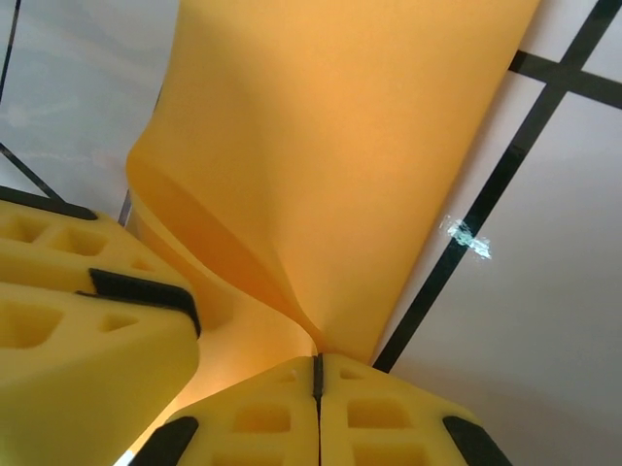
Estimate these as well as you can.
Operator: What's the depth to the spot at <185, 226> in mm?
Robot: ~114 mm
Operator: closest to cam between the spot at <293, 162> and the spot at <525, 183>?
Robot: the spot at <525, 183>
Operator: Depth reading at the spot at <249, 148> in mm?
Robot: ~102 mm
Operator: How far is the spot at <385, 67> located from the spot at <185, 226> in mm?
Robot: ~70 mm
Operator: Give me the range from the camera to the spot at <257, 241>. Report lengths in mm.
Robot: ~102 mm
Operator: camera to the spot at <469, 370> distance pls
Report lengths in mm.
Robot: ~83 mm
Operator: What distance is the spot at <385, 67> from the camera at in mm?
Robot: ~84 mm
